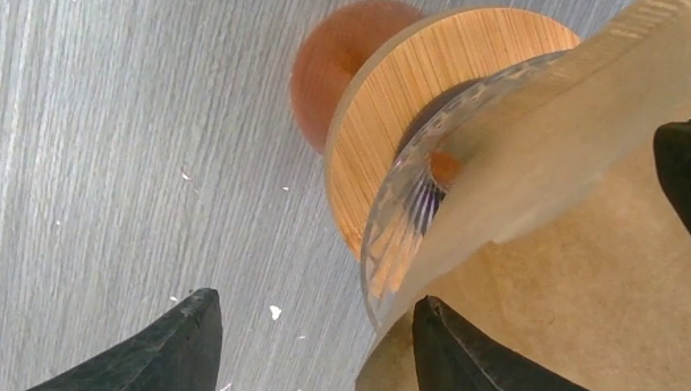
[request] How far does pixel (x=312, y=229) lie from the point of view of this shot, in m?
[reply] 0.342
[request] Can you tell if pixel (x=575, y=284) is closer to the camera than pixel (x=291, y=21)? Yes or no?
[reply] Yes.
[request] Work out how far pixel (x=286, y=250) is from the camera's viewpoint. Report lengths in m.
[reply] 0.343
